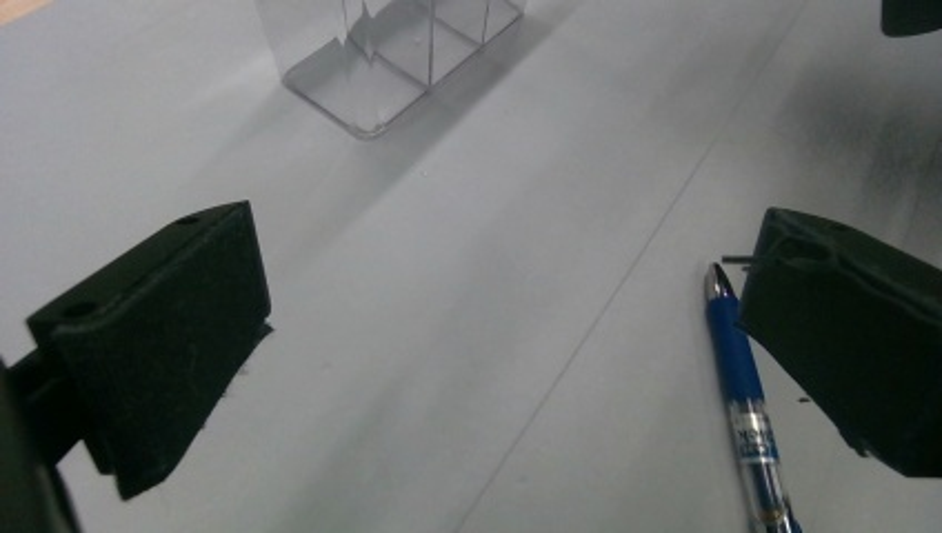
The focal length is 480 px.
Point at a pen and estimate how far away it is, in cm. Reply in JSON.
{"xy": [754, 438], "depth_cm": 15.9}
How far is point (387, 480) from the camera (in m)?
0.152
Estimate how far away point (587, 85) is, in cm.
24.3
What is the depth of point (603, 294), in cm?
18.9
